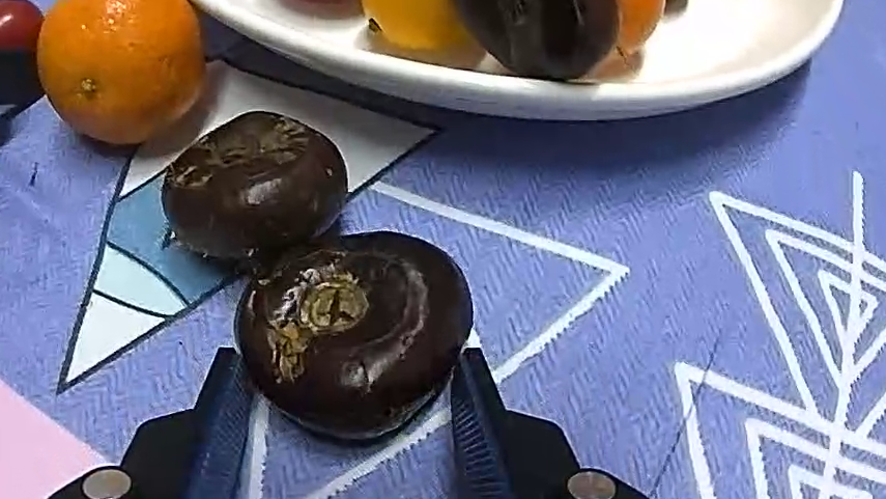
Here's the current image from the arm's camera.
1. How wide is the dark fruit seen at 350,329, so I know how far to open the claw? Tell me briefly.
Somewhere near 1.8 inches.
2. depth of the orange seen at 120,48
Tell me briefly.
I'd estimate 5.6 inches.
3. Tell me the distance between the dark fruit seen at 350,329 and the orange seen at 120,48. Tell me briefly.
Close to 3.4 inches.
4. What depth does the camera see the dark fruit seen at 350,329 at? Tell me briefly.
4.5 inches.
